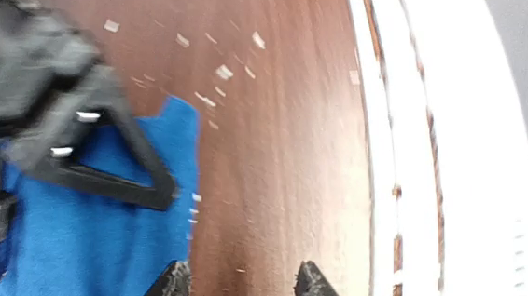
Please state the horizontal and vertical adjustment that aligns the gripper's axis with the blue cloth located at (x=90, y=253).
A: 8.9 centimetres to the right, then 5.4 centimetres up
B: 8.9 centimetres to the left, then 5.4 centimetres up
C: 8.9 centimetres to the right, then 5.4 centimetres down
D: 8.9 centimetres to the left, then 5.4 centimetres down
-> D
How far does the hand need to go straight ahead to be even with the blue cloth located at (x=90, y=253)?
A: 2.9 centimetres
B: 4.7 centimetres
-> B
